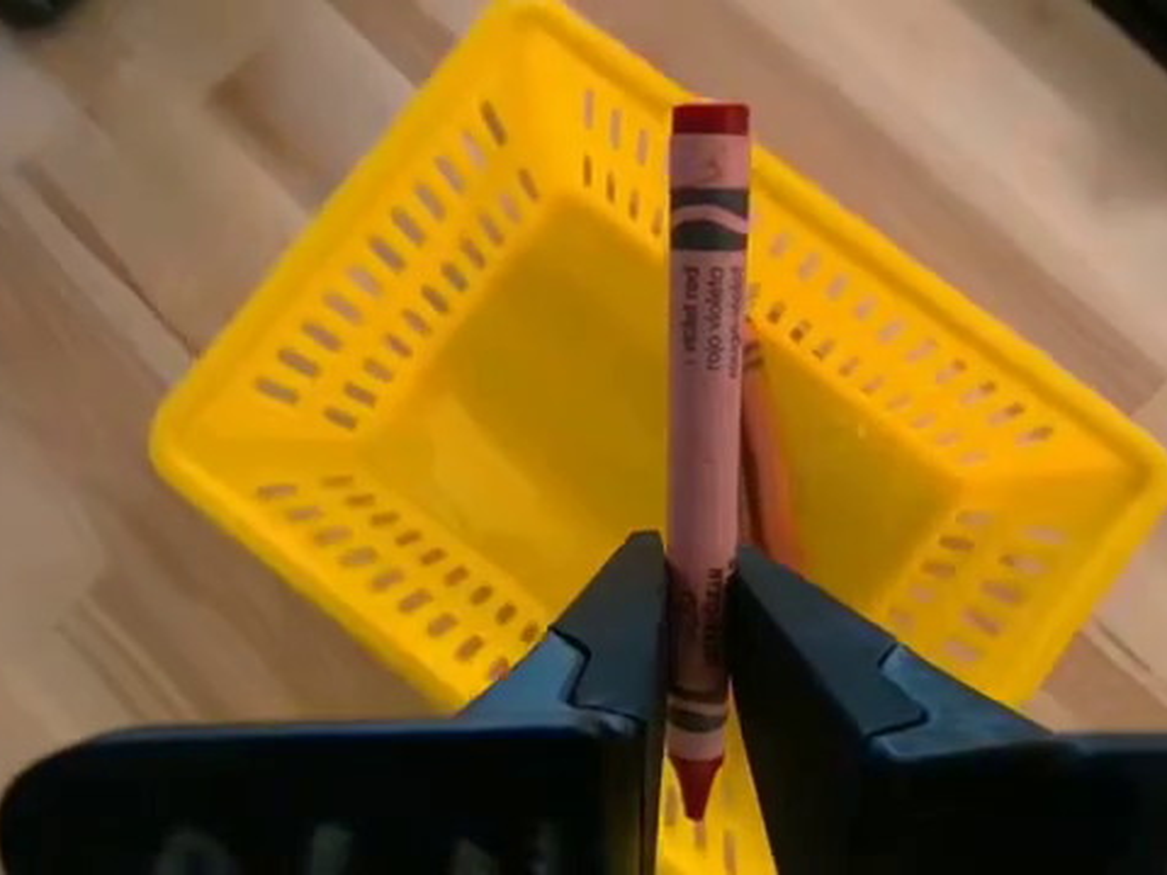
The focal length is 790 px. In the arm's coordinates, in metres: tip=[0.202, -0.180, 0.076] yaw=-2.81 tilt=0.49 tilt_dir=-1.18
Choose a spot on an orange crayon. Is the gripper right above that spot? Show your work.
Orange crayon: at (769, 489)
Where the gripper would land: (693, 559)
Offset right in the image ≈ 0.019 m
Offset up in the image ≈ 0.017 m
Image right, in the arm's axes = (cos(yaw), sin(yaw)) = (cos(-2.81), sin(-2.81)) = (-0.946, -0.326)
Image up, in the arm's axes = (-sin(yaw), cos(yaw)) = (0.326, -0.946)
Move = offset right × image right + offset up × image up = 0.019 × (-0.946, -0.326) + 0.017 × (0.326, -0.946) = (-0.012, -0.022) m
Goal = tip + move = (0.202, -0.180) + (-0.012, -0.022) = (0.190, -0.202) m
Length of the move = √((-0.012)² + (-0.022)²) = 0.025 m
Lined up (within 0.02 m)? 0.025 ≥ 0.02, so no
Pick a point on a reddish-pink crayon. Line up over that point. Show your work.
Reddish-pink crayon: at (703, 365)
Where the gripper would land: (693, 559)
Offset right in the image ≈ -0.003 m
Offset up in the image ≈ 0.023 m
Image right, in the arm's axes = (cos(yaw), sin(yaw)) = (cos(-2.81), sin(-2.81)) = (-0.946, -0.326)
Image up, in the arm's axes = (-sin(yaw), cos(yaw)) = (0.326, -0.946)
Move = offset right × image right + offset up × image up = -0.003 × (-0.946, -0.326) + 0.023 × (0.326, -0.946) = (0.010, -0.021) m
Goal = tip + move = (0.202, -0.180) + (0.010, -0.021) = (0.212, -0.201) m
Length of the move = √(0.010² + (-0.021)²) = 0.023 m
Lined up already (within 0.02 m)? 0.023 ≥ 0.02, so no
